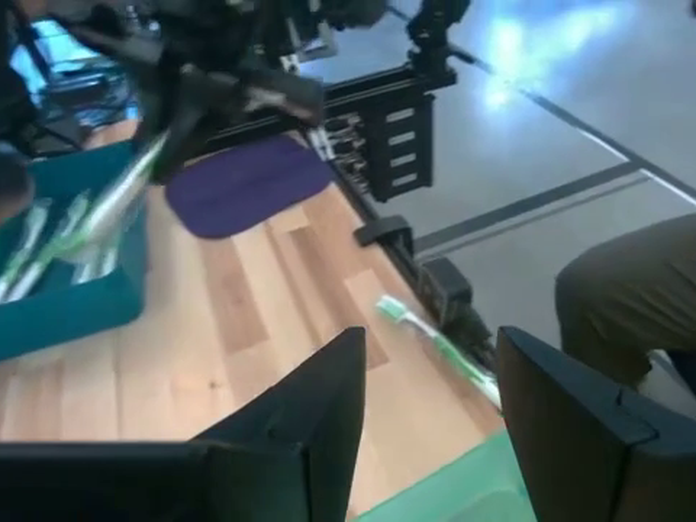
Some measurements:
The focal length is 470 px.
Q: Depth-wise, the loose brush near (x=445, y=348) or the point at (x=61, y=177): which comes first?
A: Should be the loose brush near (x=445, y=348).
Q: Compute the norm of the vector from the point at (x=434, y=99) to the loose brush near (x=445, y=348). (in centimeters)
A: Roughly 51.6 cm in a straight line.
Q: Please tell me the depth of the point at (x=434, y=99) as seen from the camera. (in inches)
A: Looks like 30.4 in.
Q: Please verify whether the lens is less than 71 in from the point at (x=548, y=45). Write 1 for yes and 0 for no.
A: 0
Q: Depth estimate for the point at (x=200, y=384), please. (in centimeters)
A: Its depth is about 41.5 cm.
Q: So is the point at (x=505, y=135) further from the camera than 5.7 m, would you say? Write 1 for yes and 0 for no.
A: 0
